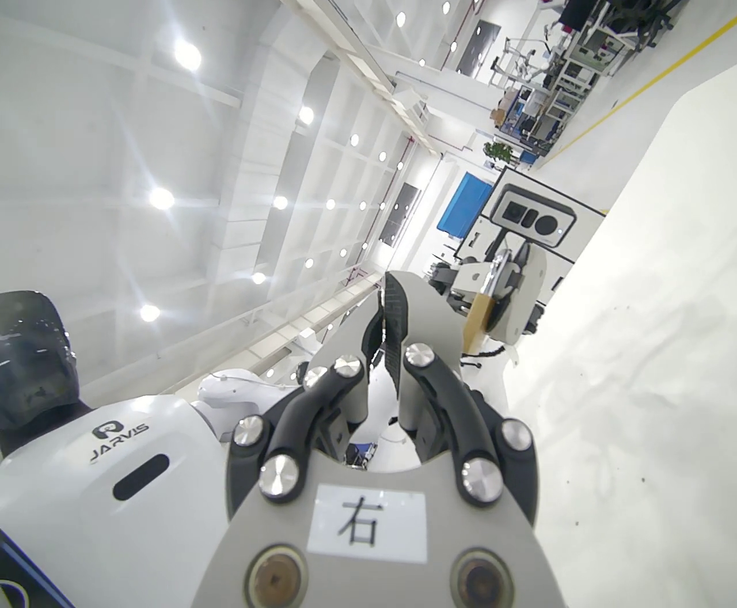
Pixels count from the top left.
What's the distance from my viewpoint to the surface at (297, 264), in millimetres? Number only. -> 5315
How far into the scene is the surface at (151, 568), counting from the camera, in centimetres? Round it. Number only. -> 27
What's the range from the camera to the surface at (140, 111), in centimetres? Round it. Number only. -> 232
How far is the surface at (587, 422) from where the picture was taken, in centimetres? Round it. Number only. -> 29
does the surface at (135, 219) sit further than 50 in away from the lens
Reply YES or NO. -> YES
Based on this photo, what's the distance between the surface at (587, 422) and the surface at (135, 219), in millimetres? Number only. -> 3721
